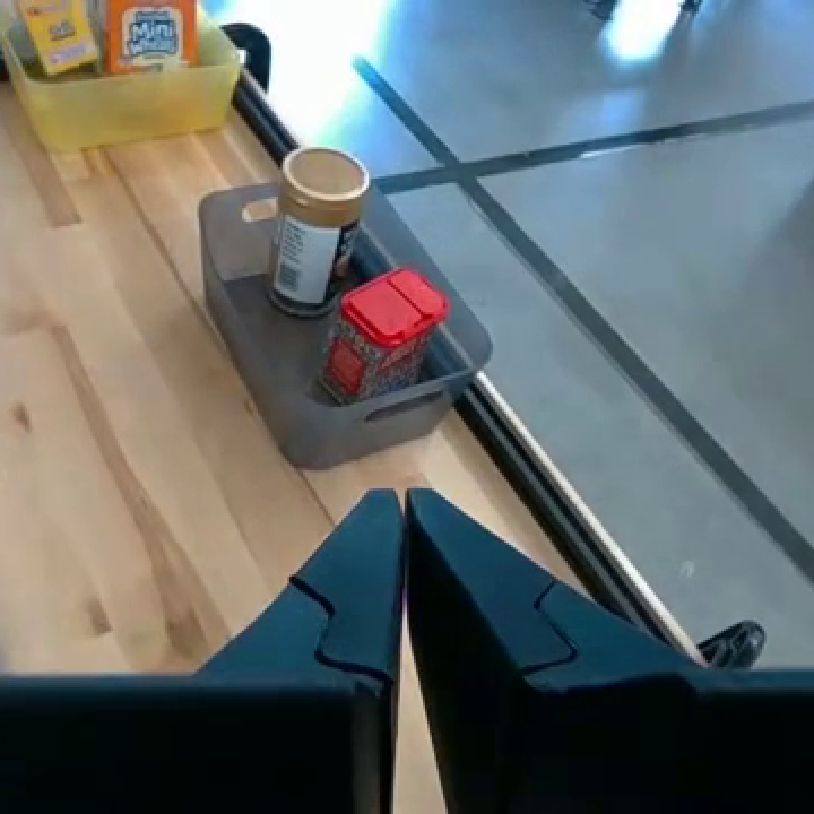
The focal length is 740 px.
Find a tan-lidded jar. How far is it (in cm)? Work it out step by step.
Position in the image: (322, 172)
Opposite edges: (311, 314), (328, 148)
Size in pixels = √((328 - 311)² + (314 - 148)²) = 167 px
Actual size ≈ 11.7 cm
Depth = focal length × actual size / size in pixels = 740 × 11.7 / 167 = 51.8 cm
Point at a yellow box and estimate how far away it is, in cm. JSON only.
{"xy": [102, 111], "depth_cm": 60.7}
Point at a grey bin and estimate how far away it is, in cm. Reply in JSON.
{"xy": [328, 433], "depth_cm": 44.8}
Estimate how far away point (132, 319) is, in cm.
52.9
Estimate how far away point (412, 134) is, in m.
2.32
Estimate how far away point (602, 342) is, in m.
1.92
